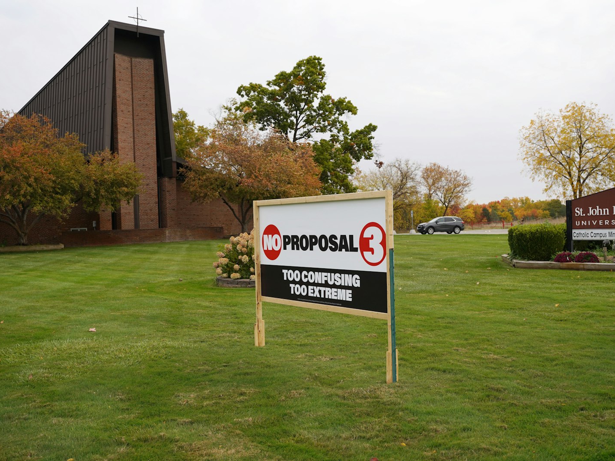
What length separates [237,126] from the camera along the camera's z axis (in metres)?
35.2

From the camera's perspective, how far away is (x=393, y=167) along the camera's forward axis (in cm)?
6991

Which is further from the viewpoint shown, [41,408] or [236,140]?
[236,140]

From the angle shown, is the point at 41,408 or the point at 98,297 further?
the point at 98,297

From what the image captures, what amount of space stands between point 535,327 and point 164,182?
1398 inches

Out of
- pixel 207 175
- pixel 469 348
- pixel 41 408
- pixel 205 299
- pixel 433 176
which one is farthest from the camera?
pixel 433 176

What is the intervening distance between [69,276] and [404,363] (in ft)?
40.6

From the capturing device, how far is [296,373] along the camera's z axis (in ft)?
17.8

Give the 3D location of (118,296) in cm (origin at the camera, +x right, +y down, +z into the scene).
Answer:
(-393, 137, 1093)

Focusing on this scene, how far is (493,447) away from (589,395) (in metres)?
1.46

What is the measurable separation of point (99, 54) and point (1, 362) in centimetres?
3410

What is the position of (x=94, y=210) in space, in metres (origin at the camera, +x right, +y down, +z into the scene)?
(-12.71, -1.19, 31.38)

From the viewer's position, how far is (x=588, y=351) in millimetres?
5925

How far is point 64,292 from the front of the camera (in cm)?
1162

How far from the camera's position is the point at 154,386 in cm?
506

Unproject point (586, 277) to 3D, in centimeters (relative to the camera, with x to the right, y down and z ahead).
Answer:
(661, 112, 1244)

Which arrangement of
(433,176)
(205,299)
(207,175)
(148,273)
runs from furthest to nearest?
(433,176) → (207,175) → (148,273) → (205,299)

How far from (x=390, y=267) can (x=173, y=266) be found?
1379 cm

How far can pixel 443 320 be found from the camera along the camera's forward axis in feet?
25.8

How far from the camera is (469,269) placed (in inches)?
593

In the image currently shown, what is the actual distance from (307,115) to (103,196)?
65.0ft

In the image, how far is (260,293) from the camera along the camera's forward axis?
663 centimetres

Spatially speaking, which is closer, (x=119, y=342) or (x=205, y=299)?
(x=119, y=342)
